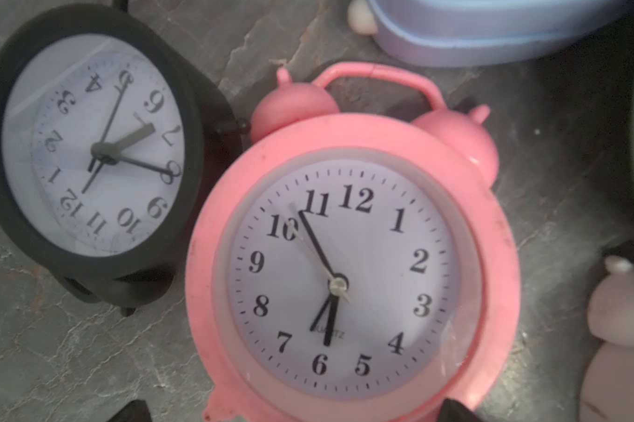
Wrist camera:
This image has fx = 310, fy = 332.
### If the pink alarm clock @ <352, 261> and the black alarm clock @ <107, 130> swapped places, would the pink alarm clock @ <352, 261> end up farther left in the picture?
Yes.

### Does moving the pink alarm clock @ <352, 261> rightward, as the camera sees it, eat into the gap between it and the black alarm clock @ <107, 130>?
No.

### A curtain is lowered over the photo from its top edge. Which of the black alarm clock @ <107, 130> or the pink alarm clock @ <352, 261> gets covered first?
The black alarm clock.

